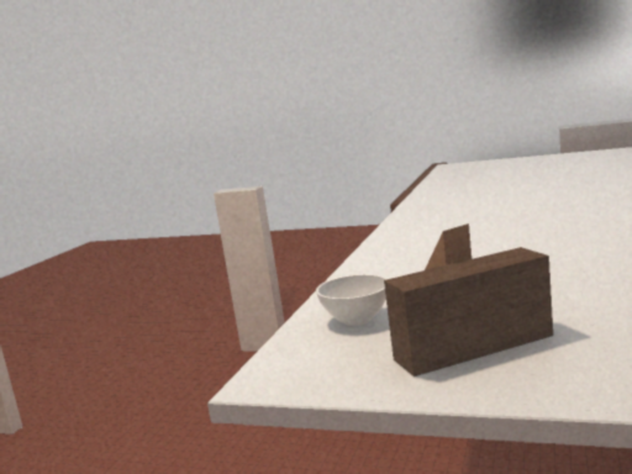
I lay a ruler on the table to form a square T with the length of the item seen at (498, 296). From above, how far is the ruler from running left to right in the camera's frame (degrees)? 73°
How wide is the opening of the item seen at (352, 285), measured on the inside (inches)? 4.2 inches
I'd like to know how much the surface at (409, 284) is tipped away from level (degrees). 2°
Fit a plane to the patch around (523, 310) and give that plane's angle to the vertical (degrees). 0°
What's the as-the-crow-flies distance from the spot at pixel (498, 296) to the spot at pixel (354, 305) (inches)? 8.5 inches
